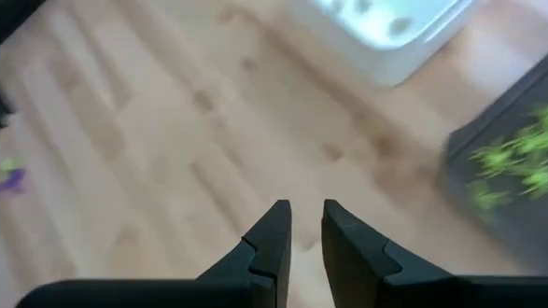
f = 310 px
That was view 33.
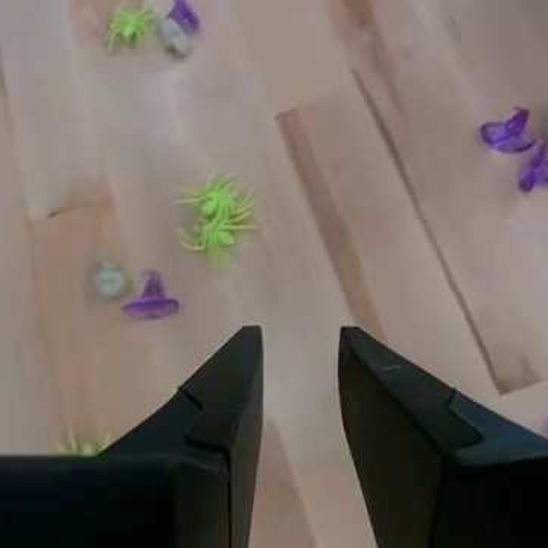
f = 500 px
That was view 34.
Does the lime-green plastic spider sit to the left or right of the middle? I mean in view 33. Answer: right
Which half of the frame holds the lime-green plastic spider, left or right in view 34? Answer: left
